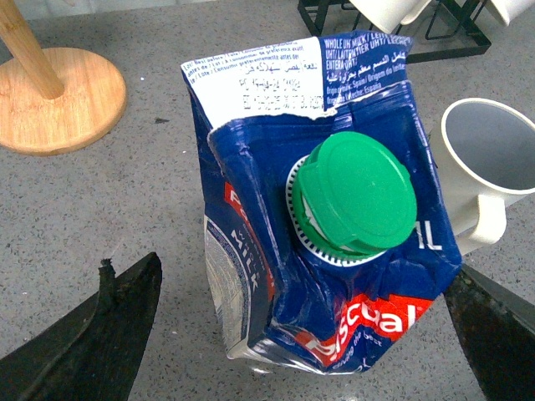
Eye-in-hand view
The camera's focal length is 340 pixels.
> If your gaze crosses the photo side to side and lands on the white mug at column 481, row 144 earlier than the wooden mug tree, which edge is it heading toward, left or right?
left
> To start with the leftmost of the two items in the image, which should the arm pick up, the white mug or the wooden mug tree?
the wooden mug tree
